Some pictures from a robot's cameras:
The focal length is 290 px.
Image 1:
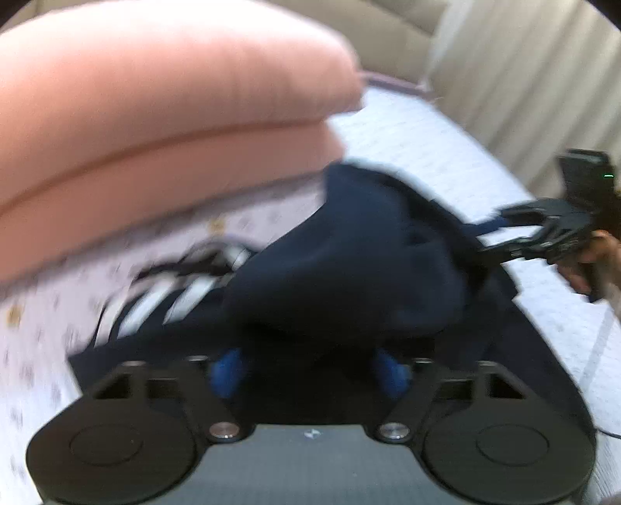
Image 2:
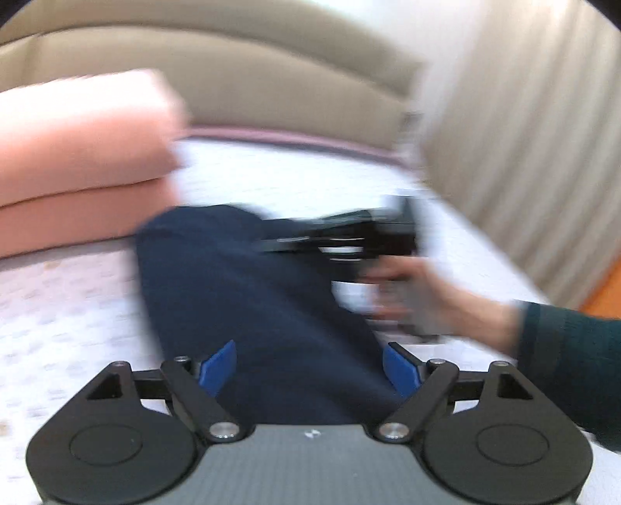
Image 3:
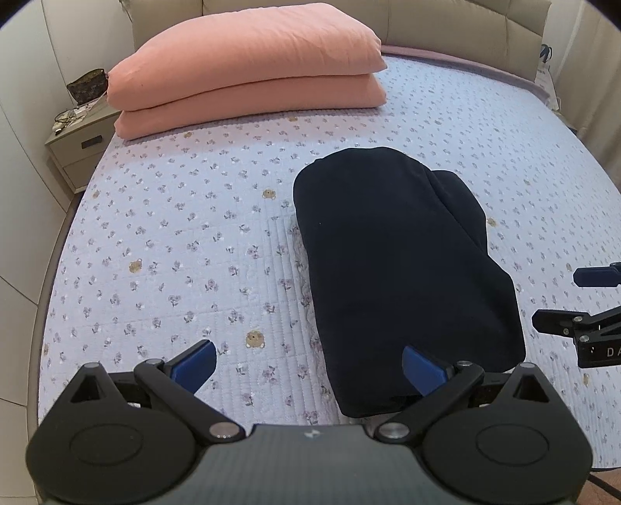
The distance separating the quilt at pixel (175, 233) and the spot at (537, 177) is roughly 28.1 inches.
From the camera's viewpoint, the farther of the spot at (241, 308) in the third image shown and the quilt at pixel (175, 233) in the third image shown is the quilt at pixel (175, 233) in the third image shown.
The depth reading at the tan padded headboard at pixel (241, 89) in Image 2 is 32.8 inches.
